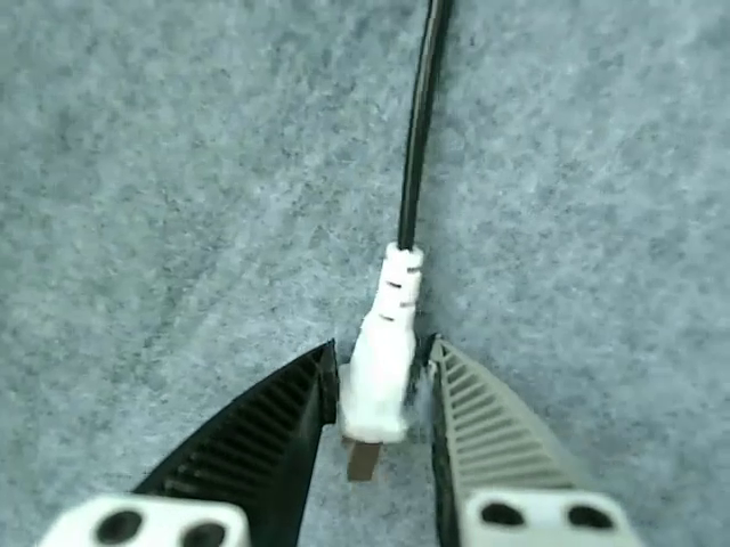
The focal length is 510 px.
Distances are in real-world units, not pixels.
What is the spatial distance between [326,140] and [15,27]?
0.064 m

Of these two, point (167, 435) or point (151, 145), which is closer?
point (151, 145)

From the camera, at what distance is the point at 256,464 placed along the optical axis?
88 mm

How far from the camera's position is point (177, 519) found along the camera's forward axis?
0.071m

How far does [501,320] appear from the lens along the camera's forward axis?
0.117 meters

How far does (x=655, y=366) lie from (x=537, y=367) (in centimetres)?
2.6

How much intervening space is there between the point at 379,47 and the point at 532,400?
0.287ft

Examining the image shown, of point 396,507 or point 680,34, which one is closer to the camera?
point 680,34

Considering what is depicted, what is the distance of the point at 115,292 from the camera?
120 mm

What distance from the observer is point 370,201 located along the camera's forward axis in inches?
4.25

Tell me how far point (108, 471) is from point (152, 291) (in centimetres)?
6.0

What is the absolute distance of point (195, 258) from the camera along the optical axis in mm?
116

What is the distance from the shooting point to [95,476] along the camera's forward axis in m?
0.145

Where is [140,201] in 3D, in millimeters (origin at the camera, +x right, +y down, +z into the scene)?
(-48, -16, 111)

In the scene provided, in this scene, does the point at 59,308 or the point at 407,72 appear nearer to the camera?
the point at 407,72

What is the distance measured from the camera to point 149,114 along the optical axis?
4.09 inches

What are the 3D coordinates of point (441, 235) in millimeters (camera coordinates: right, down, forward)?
(17, -8, 110)

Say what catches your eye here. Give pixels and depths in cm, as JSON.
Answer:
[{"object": "white two-prong plug", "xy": [379, 365], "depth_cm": 11.2}]
